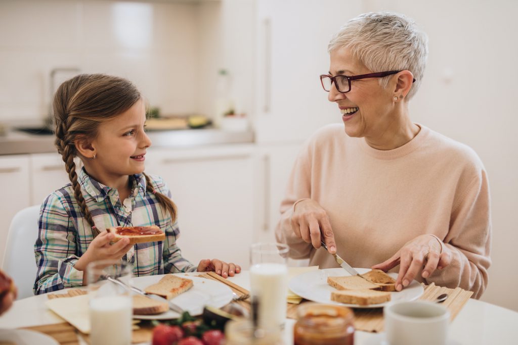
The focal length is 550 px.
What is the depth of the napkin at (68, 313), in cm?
108.5
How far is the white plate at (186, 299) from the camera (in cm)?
115.6
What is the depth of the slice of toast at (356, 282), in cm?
123.0
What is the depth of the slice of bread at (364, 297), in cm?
111.2
